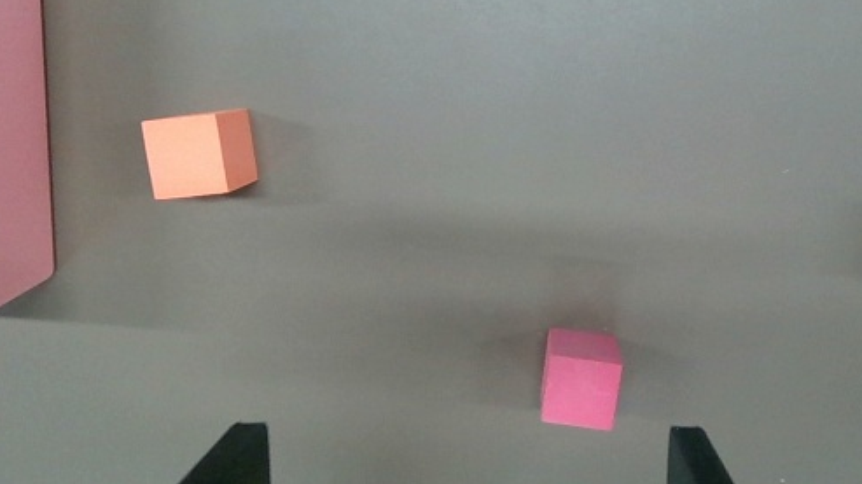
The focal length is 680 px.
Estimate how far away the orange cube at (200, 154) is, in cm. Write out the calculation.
Real span ≈ 6.3 cm
Opposite edges: (195, 114), (205, 195)
Apparent span = √((205 − 195)² + (195 − 114)²) = 82 px
Depth = focal length × real span / apparent span = 680 × 6.3 / 82 = 52.2 cm
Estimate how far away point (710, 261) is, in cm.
58.3
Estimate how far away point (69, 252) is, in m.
0.605
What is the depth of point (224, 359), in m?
0.617
